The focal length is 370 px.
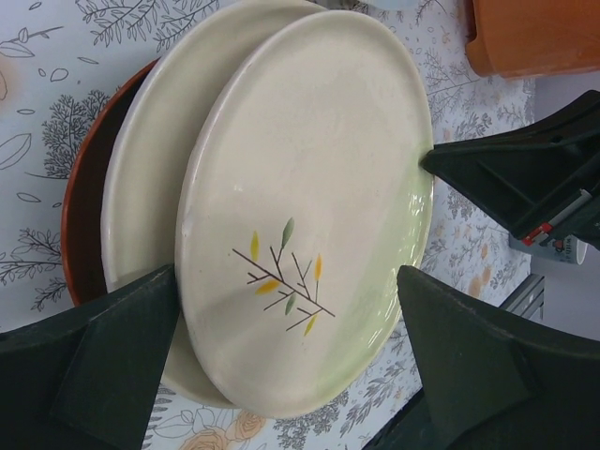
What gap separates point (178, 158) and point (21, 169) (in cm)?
8.4

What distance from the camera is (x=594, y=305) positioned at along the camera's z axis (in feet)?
2.13

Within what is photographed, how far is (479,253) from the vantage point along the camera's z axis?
0.50m

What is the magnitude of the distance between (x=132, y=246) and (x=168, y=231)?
1.4 cm

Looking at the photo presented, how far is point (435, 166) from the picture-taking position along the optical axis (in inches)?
10.20

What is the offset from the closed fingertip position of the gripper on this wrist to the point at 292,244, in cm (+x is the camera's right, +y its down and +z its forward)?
(0.1, -1.0, 2.7)

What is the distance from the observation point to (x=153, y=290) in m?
0.12

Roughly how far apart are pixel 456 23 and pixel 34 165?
415 mm

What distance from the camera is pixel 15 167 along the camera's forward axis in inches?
6.20

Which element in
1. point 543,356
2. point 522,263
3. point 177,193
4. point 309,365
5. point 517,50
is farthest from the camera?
point 522,263

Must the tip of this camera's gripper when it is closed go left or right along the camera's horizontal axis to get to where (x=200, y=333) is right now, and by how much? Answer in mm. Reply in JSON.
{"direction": "left", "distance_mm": 34}

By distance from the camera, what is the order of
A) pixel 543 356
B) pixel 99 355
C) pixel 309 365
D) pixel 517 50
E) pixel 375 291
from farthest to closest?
pixel 517 50 → pixel 375 291 → pixel 309 365 → pixel 99 355 → pixel 543 356

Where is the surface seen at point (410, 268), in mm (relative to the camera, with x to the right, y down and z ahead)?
(44, 15, 138)

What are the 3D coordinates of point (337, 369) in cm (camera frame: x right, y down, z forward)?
(2.7, 8.6, 22.4)

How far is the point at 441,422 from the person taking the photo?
0.11 metres

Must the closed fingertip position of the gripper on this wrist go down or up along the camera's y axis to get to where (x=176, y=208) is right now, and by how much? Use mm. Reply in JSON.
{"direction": "up", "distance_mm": 25}

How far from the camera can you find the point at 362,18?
17.5cm

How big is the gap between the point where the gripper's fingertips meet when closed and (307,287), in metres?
0.04

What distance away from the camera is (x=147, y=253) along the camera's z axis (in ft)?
0.42

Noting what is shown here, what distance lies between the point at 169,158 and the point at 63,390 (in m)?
0.08

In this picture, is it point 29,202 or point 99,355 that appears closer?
point 99,355

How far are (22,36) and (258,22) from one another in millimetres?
101

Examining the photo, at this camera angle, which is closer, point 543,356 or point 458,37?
point 543,356

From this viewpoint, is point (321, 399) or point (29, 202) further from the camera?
point (321, 399)

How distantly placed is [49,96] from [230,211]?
101 mm

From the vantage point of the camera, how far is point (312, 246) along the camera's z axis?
0.19 m

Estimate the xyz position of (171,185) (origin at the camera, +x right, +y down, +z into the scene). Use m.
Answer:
(-0.043, -0.015, 0.130)
